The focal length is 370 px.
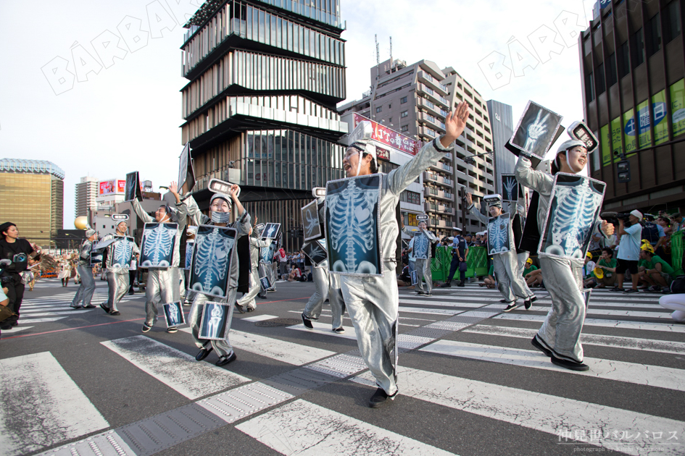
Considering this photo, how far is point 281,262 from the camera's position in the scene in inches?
884

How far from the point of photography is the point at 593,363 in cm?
352

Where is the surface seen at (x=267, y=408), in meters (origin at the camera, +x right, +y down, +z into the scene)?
(-0.56, 1.34, 2.78)

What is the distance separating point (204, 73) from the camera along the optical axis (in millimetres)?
42386

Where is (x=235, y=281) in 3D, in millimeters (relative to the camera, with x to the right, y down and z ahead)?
(-1250, 620, 4372)

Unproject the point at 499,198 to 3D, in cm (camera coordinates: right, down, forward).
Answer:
(333, -63, 797)

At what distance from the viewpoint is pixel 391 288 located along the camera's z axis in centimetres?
305

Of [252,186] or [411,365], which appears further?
[252,186]

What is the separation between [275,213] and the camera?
126 feet

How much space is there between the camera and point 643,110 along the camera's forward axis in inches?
941

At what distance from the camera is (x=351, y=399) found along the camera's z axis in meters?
2.90

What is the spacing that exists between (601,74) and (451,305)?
102ft

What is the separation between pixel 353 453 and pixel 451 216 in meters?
74.2

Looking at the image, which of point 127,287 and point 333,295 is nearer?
point 333,295

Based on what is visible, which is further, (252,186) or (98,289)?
(252,186)

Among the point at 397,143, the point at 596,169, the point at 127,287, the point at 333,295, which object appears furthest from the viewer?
the point at 397,143

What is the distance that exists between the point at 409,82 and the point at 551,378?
71.6 metres

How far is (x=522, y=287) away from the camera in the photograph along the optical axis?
6.89 metres

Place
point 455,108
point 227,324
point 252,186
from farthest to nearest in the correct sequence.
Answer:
point 252,186, point 227,324, point 455,108

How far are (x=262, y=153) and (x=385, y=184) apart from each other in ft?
123

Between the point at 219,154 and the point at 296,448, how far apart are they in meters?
42.9

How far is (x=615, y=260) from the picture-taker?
34.1ft

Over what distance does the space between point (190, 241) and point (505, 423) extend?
31.5 feet
